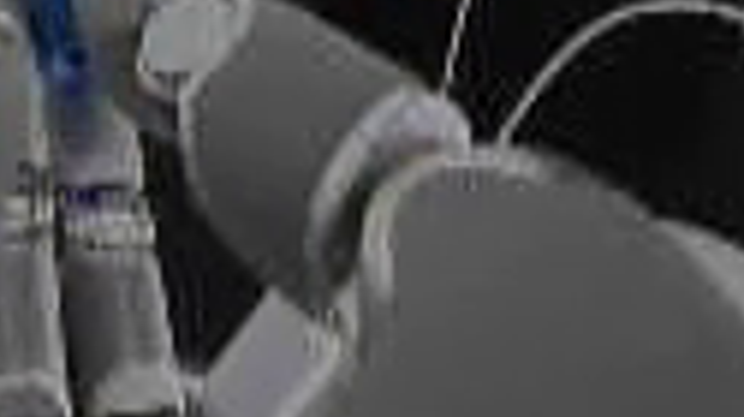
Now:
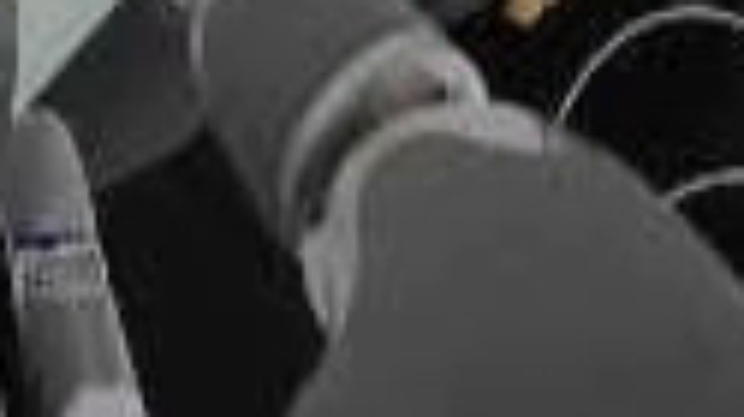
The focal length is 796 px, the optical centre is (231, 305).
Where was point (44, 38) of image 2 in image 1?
out of view
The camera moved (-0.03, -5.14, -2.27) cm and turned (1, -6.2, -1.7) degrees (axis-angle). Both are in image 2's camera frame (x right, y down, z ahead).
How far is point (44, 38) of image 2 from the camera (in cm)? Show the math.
In image 1: out of view, so can't triangulate
Depth ≈ 24.8 cm
